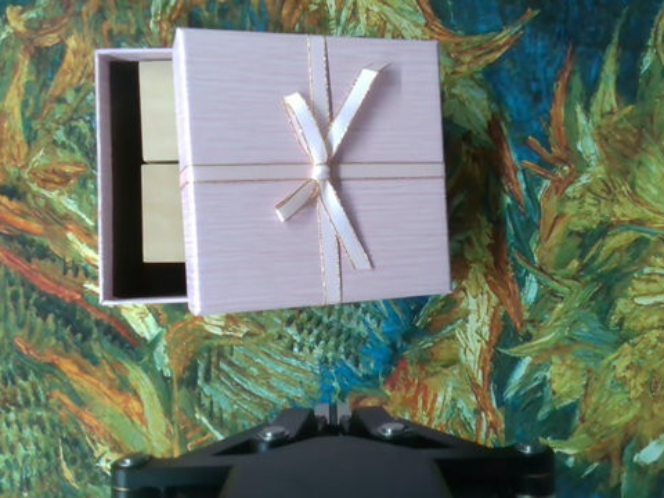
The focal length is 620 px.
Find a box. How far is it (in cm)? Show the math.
Pixel: (267, 257)
Edge pixels: (269, 33), (275, 307)
Apparent span = √((275 − 269)² + (307 − 33)²) = 274 px
Real span ≈ 14.8 cm
Depth = focal length × real span ÷ apparent span = 620 × 14.8 ÷ 274 = 33.5 cm
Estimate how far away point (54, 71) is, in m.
0.43
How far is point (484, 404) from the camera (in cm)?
42.1
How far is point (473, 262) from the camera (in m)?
0.42
